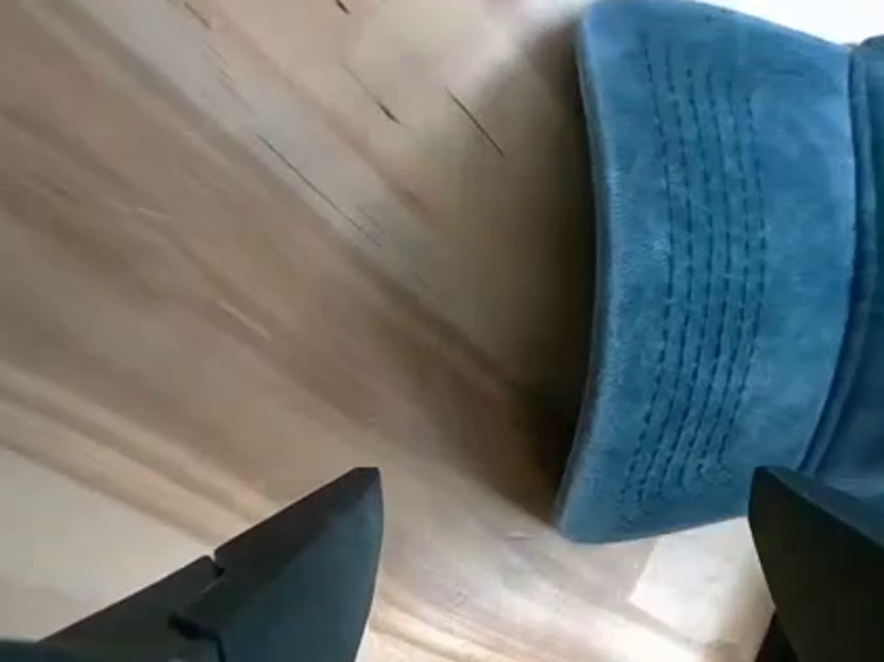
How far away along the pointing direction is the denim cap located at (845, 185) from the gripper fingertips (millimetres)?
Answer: ~61 mm.
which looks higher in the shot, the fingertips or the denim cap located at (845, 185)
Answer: The denim cap located at (845, 185).
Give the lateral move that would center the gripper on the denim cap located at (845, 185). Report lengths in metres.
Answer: Right: 0.06 m.
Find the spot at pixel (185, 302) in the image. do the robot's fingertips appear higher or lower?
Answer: Lower.
